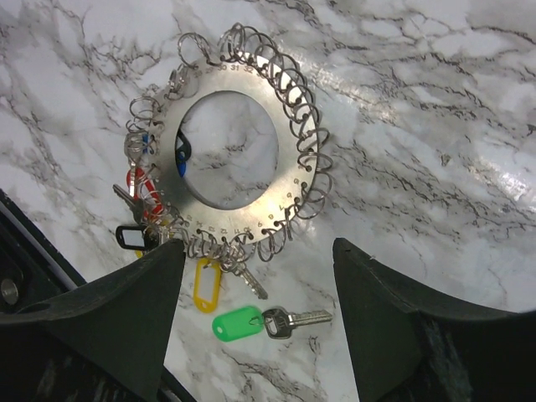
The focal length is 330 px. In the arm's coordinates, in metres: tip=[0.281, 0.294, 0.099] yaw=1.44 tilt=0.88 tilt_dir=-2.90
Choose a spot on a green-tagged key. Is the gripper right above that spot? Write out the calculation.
Green-tagged key: pixel (240, 322)
Going straight down, the gripper lands at: (310, 223)
Gap right in the picture ≈ -0.057 m
Gap up in the picture ≈ -0.080 m
Picture right, in the arm's axes = (cos(yaw), sin(yaw)) = (cos(1.44), sin(1.44)) = (0.130, 0.991)
Picture up, in the arm's axes = (-sin(yaw), cos(yaw)) = (-0.991, 0.130)
Move = gap right × picture right + gap up × picture up = -0.057 × (0.130, 0.991) + (-0.080) × (-0.991, 0.130) = (0.072, -0.067) m
Target = tip + move = (0.281, 0.294) + (0.072, -0.067) = (0.353, 0.227) m
Length of the move = √(0.072² + (-0.067)²) = 0.098 m
Lined up (within 0.02 m)? 0.098 ≥ 0.02, so no
